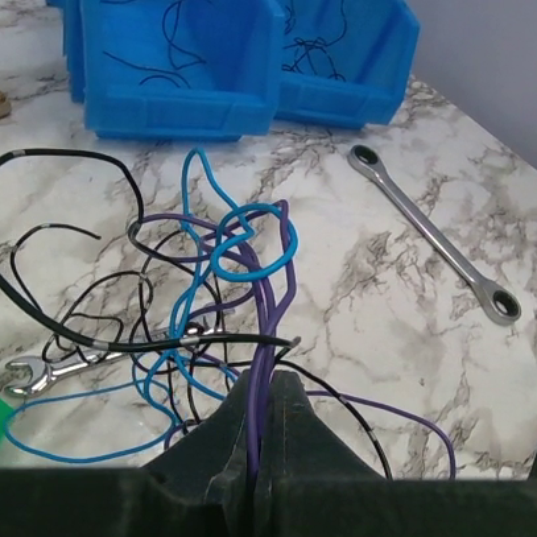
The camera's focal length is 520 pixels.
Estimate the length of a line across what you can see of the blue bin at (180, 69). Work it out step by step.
Actual size ≈ 14.5 cm
Edge pixels: (85, 68), (275, 68)
Size in the image = 275 - 85 = 190 px
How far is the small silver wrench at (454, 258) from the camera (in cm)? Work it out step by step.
Actual size ≈ 22.8 cm
Edge pixels: (351, 151), (515, 321)
Size in the image = √((515 - 351)² + (321 - 151)²) = 236 px
Depth = focal length · actual size / size in the image = 520 · 22.8 / 236 = 50.2 cm
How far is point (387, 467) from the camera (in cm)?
35.2
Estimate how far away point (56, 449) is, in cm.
28.2
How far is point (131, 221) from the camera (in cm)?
38.3
